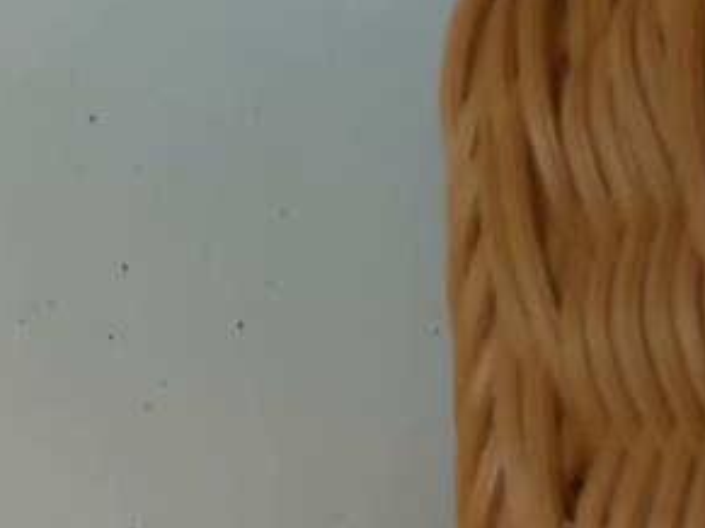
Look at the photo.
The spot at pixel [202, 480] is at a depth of 0.241 m.
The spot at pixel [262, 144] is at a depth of 0.248 m.
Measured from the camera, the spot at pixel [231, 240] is 0.245 m away.
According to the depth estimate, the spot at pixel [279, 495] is 0.242 m from the camera.
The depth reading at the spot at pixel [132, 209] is 0.243 m.
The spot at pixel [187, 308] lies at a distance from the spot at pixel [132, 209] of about 0.019 m.
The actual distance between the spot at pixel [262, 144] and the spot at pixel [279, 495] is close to 0.058 m.
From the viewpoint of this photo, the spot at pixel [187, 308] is 0.242 m away.
